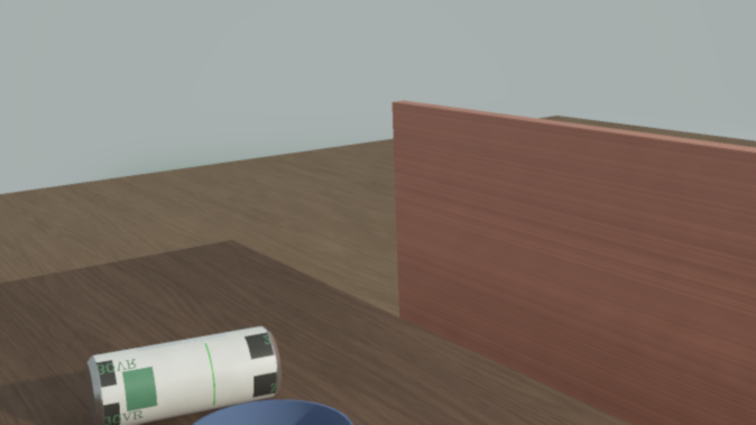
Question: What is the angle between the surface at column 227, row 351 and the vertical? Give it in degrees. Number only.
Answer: 50

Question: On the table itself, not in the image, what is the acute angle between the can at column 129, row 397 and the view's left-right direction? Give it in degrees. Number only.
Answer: 24

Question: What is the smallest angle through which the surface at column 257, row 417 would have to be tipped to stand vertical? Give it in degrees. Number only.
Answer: 5

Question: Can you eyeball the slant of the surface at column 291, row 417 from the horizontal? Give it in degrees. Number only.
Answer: 84

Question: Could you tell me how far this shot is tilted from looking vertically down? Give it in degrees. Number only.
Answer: 77

